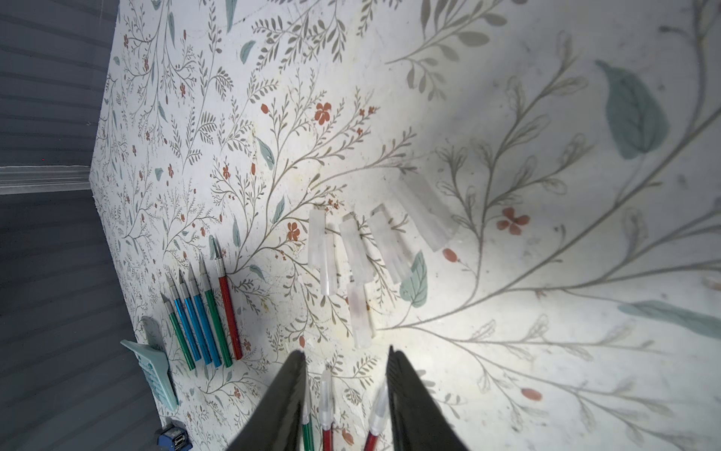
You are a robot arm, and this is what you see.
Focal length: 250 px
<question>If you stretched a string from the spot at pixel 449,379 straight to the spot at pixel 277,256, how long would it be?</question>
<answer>15.8cm.</answer>
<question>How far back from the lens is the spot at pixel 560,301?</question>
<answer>11.0cm.</answer>
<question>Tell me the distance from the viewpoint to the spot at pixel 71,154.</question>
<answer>63.8cm.</answer>
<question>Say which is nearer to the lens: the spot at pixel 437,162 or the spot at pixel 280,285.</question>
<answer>The spot at pixel 437,162.</answer>
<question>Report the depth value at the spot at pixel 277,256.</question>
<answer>22.8cm.</answer>
